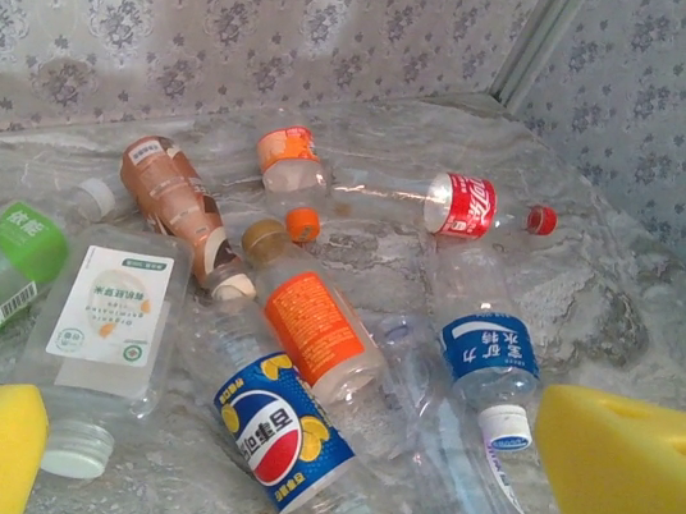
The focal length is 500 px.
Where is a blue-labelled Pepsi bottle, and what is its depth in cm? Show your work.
Position in the image: (279, 432)
Opposite edges: (241, 453), (318, 406)
Apparent size = sqrt((318 - 241)^2 + (453 - 406)^2) = 90 px
Physical size: about 5.4 cm
Depth = focal length * physical size / apparent size = 500 * 5.4 / 90 = 30.0 cm
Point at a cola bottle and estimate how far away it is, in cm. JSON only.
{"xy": [461, 202], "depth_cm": 47.8}
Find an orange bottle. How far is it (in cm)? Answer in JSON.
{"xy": [318, 330], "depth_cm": 33.8}
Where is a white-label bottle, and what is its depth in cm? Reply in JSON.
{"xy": [108, 319], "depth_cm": 32.0}
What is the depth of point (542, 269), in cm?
51.7
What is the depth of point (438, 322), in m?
0.420
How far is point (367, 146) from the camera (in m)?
0.606
